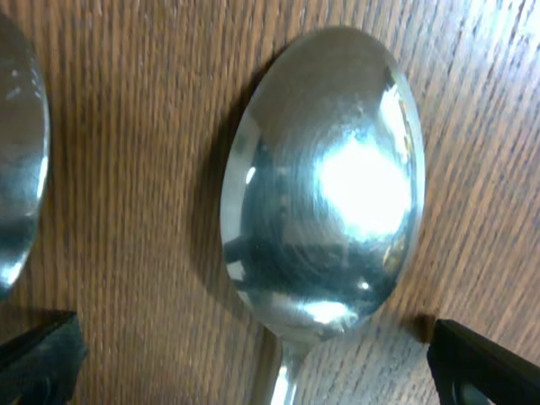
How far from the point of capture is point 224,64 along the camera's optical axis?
0.246ft

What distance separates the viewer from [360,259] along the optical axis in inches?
3.08

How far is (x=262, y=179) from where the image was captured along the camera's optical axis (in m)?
0.072

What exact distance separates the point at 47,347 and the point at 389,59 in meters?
0.095

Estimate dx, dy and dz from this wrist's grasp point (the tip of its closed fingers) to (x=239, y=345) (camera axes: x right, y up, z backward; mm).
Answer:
(-4, -5, -4)

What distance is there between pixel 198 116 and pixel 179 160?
11 mm

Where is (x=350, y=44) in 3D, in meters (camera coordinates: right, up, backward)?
(0.016, 0.031, -0.072)

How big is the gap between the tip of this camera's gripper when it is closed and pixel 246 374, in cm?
1.6

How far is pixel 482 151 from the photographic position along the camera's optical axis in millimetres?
84

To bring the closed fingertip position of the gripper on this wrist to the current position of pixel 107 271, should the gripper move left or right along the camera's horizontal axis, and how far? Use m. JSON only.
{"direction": "left", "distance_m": 0.036}

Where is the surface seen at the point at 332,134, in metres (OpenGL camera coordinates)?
(0.012, 0.013, -0.071)

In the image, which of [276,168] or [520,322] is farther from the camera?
[520,322]

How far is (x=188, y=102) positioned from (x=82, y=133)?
0.080 feet

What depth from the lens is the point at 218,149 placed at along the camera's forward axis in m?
0.081

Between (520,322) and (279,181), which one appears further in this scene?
(520,322)

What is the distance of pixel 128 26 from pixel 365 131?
0.052m

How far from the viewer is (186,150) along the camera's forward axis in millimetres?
80

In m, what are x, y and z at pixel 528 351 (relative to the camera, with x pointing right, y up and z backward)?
(0.072, -0.042, -0.105)

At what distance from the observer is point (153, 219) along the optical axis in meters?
0.086

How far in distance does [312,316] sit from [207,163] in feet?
0.136

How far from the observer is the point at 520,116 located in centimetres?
8.2

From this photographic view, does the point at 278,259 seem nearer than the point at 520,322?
Yes

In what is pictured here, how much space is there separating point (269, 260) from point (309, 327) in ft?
0.065

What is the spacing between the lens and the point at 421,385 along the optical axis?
0.353 feet
